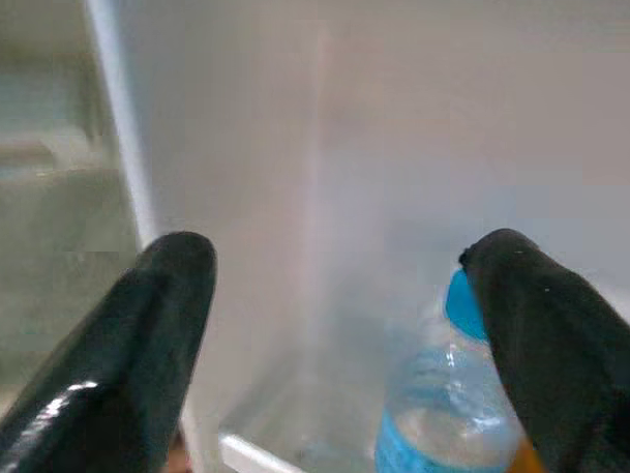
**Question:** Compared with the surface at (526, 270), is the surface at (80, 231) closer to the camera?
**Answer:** no

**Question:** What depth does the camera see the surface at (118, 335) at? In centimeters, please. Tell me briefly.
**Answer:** It's about 6.1cm away.

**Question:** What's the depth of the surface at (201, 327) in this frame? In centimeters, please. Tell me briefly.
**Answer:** Looks like 8.4cm.

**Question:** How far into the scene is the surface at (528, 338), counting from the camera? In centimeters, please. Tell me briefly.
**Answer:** Roughly 7.5cm from the viewpoint.

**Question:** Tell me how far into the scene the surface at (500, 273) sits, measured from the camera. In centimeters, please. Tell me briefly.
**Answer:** 8.4cm, roughly.

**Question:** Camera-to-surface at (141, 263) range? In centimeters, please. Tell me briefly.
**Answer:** Roughly 7.8cm.

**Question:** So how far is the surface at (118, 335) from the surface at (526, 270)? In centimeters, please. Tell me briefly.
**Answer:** roughly 7.0cm

